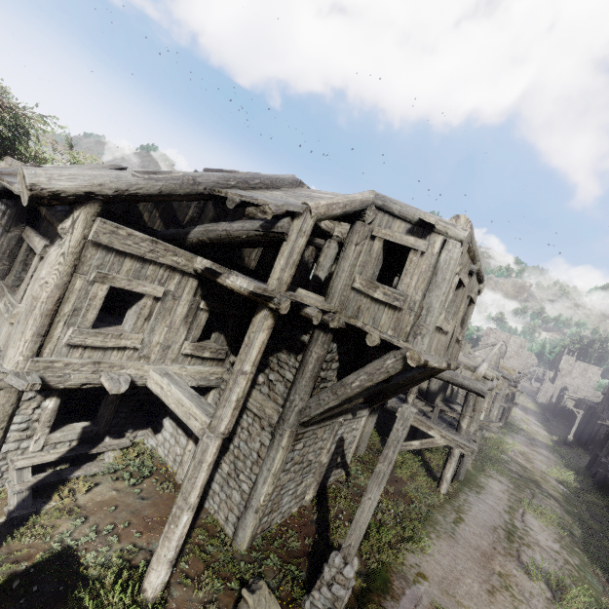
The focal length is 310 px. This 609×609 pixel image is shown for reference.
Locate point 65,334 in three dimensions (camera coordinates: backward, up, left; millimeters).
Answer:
(-5658, -546, 4324)

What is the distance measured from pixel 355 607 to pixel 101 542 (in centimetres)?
586

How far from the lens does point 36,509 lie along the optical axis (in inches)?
282

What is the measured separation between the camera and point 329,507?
9849mm

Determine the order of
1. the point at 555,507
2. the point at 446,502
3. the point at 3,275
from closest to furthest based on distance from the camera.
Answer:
the point at 3,275, the point at 446,502, the point at 555,507

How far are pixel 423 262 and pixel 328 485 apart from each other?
336 inches

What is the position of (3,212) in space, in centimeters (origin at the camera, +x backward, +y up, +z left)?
(-721, 211, 693)

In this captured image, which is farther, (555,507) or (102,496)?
(555,507)

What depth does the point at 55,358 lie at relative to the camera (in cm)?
562

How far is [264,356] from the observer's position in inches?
329

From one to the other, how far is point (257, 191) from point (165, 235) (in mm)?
2554

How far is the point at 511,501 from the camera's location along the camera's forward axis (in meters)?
14.5

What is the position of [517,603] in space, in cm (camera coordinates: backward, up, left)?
(-844, -817, -583)

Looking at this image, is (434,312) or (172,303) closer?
(434,312)

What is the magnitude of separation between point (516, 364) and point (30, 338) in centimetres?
5842

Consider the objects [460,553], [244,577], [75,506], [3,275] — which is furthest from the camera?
[460,553]

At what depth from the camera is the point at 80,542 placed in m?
6.69

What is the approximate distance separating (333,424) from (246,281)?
6.16m

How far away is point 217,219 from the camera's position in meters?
12.5

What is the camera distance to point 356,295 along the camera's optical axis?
7429 mm

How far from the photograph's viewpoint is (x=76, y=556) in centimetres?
643

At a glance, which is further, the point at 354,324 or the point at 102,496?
the point at 102,496

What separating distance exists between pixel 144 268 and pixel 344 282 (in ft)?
14.3
